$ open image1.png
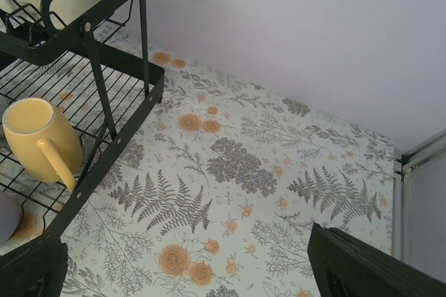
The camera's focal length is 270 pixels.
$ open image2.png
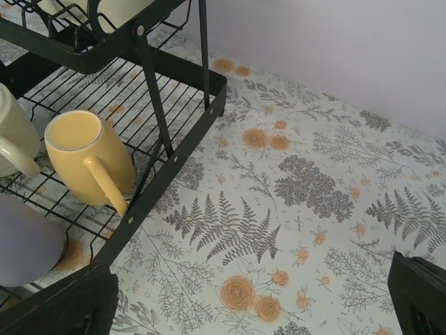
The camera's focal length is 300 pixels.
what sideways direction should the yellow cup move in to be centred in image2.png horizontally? Right.
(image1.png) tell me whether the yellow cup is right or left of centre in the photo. Left.
